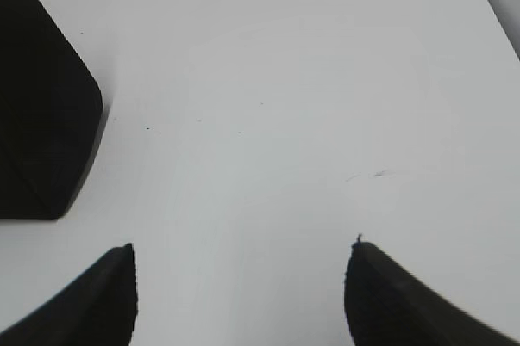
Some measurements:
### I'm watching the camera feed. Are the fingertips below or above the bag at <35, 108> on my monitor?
below

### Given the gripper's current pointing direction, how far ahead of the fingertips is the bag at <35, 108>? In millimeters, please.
245 mm

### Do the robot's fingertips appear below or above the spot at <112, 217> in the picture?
below

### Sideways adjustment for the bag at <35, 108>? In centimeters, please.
16.1 cm left

